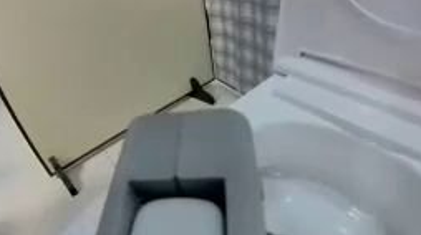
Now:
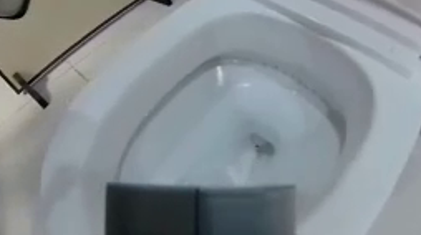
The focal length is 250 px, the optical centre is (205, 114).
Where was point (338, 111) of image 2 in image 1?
[401, 234]
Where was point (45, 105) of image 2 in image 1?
[75, 193]
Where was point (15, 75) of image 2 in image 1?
[51, 158]
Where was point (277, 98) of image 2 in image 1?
[326, 218]
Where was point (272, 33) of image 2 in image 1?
[321, 144]
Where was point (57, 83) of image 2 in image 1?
[91, 174]
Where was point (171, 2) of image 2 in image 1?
[214, 101]
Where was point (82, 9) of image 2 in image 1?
[126, 102]
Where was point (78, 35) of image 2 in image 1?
[120, 127]
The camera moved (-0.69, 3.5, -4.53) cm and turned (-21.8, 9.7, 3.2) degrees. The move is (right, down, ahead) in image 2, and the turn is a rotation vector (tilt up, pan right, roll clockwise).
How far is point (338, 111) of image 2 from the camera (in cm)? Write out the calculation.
Match in image 1: (401, 234)
Lens distortion: too large to triangulate
Estimated depth: about 36.6 cm
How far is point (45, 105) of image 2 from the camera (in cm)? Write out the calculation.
Match in image 1: (75, 193)
Lens distortion: too large to triangulate
Estimated depth: about 80.7 cm
